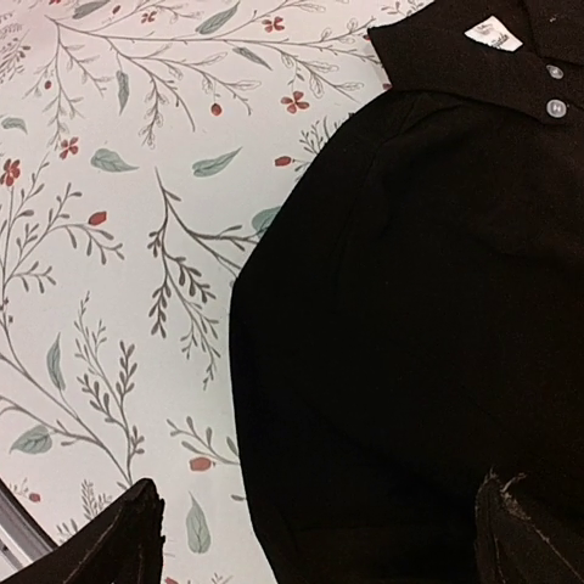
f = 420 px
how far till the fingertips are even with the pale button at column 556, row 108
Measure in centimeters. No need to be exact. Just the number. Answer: 15
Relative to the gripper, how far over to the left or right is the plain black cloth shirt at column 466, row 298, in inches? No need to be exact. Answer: right 3
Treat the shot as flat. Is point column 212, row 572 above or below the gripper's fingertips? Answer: below
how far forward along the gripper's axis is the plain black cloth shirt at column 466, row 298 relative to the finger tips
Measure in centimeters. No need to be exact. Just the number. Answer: 9
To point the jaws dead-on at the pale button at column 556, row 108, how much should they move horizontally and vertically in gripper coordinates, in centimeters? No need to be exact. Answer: right 13, up 10
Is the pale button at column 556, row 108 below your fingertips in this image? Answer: no
